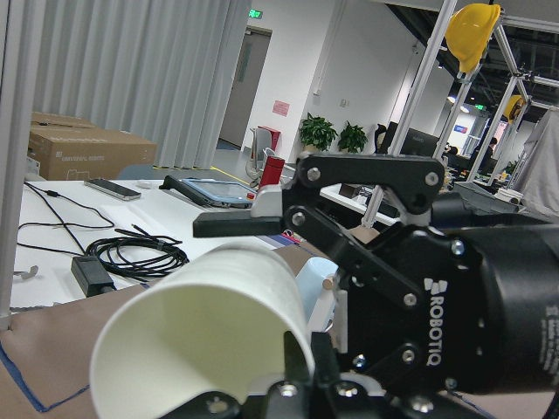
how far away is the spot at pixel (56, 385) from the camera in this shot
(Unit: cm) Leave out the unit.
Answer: 44.0
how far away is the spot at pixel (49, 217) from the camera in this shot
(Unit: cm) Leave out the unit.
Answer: 97.4
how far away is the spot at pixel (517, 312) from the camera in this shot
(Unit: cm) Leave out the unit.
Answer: 15.4
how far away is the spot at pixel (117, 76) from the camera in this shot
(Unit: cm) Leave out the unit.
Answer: 358.9
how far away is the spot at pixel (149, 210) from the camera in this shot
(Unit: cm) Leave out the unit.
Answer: 120.1
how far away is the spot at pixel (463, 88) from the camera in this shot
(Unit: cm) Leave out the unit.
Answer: 171.3
